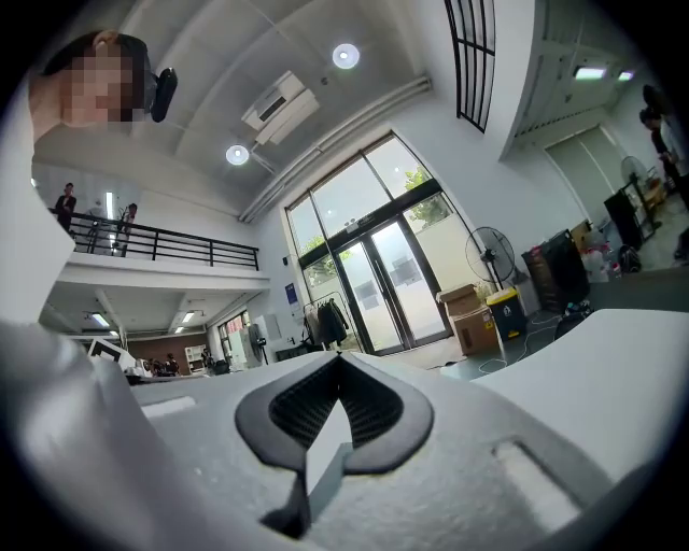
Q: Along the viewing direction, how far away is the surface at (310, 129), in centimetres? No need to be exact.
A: Close to 341 centimetres.
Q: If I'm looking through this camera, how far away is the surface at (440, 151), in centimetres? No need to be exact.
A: The depth is 227 centimetres.
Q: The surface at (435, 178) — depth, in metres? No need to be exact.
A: It's about 2.49 metres away.
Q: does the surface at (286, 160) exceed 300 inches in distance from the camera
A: No
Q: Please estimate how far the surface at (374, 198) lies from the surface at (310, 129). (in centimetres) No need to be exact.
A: It's about 264 centimetres.
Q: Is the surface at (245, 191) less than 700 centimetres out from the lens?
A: Yes
